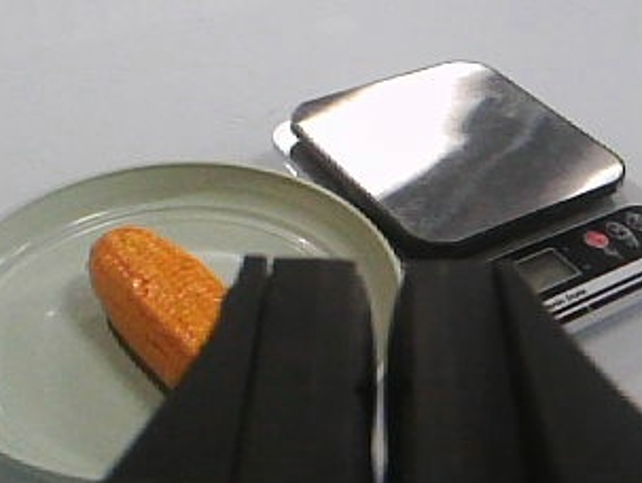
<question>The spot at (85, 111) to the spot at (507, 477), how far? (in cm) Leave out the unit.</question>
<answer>57.6</answer>
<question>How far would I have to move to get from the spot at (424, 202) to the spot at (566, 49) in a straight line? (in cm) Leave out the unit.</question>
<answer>27.2</answer>
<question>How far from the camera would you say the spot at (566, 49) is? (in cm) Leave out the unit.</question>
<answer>71.1</answer>
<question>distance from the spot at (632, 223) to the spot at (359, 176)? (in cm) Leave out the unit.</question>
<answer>13.8</answer>
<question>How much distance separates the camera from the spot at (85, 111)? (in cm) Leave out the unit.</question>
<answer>62.9</answer>
